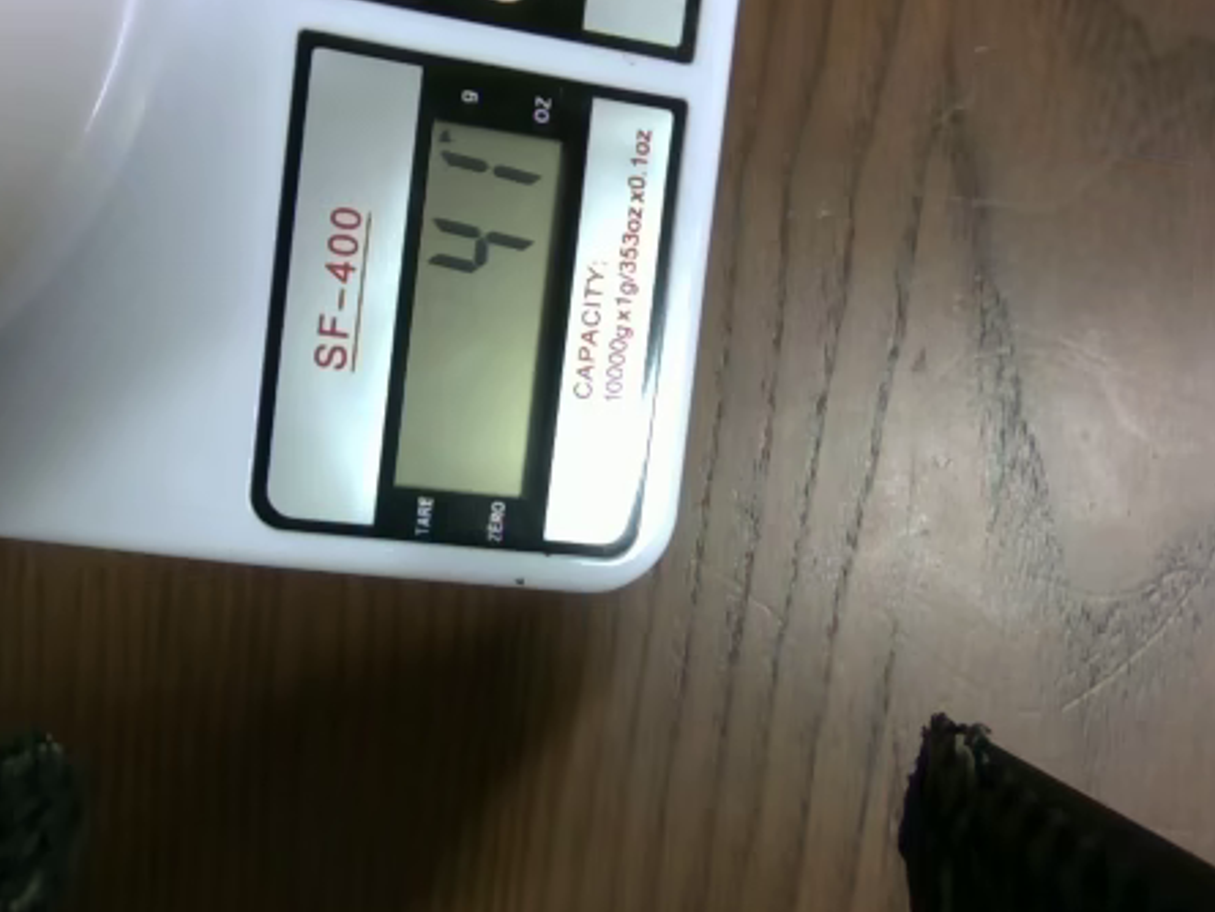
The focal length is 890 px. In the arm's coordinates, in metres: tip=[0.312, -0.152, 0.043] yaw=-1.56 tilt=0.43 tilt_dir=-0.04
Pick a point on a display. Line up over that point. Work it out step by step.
Display: at (490, 197)
Where the gripper would land: (487, 665)
Gap right in the image: about -0.001 m
Gap up in the image: about 0.073 m
Image right, in the arm's axes = (cos(yaw), sin(yaw)) = (cos(-1.56), sin(-1.56)) = (0.011, -1.000)
Image up, in the arm's axes = (-sin(yaw), cos(yaw)) = (1.000, 0.011)
Move = gap right * image right + gap up * image up = -0.001 * (0.011, -1.000) + 0.073 * (1.000, 0.011) = (0.073, 0.002) m
New position = tip + move = (0.312, -0.152) + (0.073, 0.002) = (0.385, -0.150) m
Length of the move = sqrt(0.073^2 + 0.002^2) = 0.073 m
Already lined up (within 0.02 m)? 0.073 >= 0.02, so no
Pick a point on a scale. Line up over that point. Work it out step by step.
Scale: at (170, 266)
Where the gripper would land: (487, 665)
Gap right in the image: about -0.044 m
Gap up in the image: about 0.061 m
Image right, in the arm's axes = (cos(yaw), sin(yaw)) = (cos(-1.56), sin(-1.56)) = (0.011, -1.000)
Image up, in the arm's axes = (-sin(yaw), cos(yaw)) = (1.000, 0.011)
Move = gap right * image right + gap up * image up = -0.044 * (0.011, -1.000) + 0.061 * (1.000, 0.011) = (0.061, 0.045) m
New position = tip + move = (0.312, -0.152) + (0.061, 0.045) = (0.373, -0.107) m
Length of the move = sqrt(0.061^2 + 0.045^2) = 0.076 m
Already lined up (within 0.02 m)? 0.076 >= 0.02, so no
